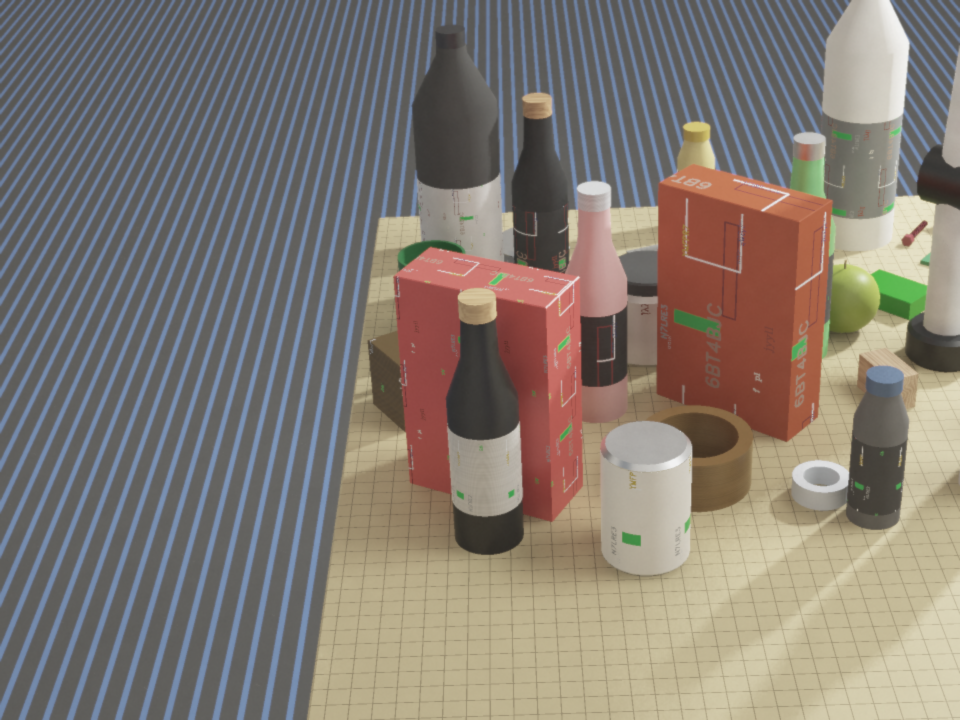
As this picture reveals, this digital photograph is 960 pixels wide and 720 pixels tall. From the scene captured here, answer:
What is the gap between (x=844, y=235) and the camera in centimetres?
183.6

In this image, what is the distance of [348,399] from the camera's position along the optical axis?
310.7 cm

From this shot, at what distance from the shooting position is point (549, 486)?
138.5 cm

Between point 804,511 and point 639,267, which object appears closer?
point 804,511

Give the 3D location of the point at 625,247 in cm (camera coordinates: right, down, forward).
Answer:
(17.0, -13.1, 187.8)

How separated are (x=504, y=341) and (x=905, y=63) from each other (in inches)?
26.88

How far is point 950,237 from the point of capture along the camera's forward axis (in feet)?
5.048

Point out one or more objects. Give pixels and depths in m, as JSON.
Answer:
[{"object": "box", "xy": [524, 352], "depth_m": 1.331}, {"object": "can", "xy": [645, 498], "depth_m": 1.287}]

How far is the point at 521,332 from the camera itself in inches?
52.09

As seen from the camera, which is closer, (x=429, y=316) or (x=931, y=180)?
(x=429, y=316)

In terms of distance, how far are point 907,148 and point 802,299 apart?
279.0 cm

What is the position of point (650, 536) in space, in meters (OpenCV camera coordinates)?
(0.138, 0.143, 1.305)

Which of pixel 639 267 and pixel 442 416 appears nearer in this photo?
pixel 442 416

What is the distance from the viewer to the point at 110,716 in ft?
7.698

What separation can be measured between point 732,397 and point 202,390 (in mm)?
1822

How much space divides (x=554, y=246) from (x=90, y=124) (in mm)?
3053

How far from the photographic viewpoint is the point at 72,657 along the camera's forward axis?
246.8 cm

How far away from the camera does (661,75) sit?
4.621 meters
